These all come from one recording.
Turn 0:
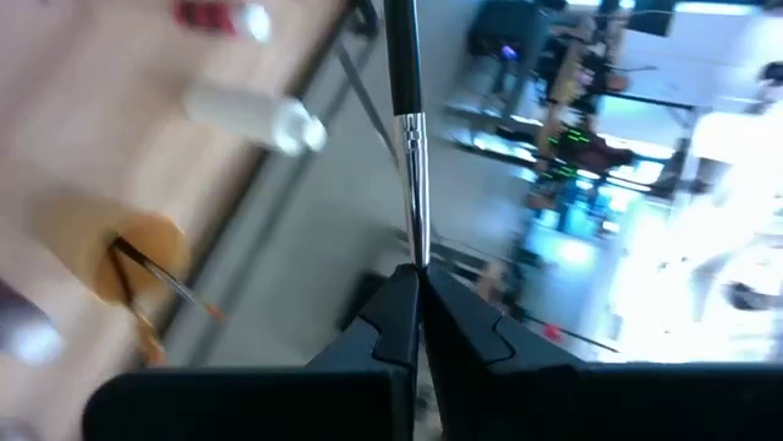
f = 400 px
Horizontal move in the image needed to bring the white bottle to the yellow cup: left.
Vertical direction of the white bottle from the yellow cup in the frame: up
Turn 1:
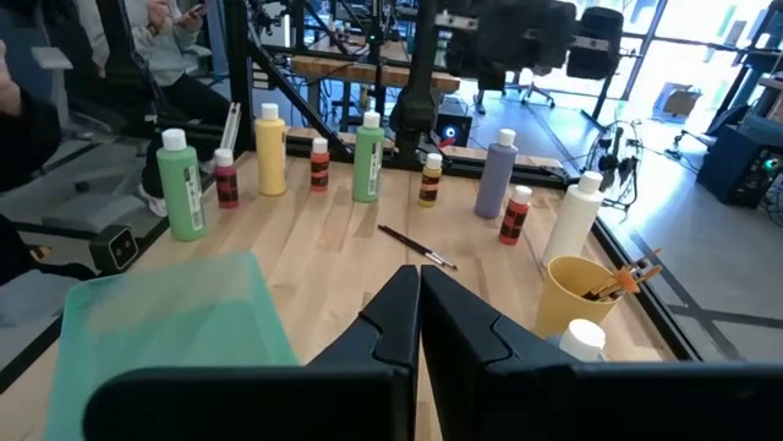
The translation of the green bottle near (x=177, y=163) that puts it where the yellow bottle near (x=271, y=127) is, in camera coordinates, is 88 mm right, 79 mm up and 130 mm forward.
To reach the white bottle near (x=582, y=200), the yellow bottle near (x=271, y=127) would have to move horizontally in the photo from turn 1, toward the right.
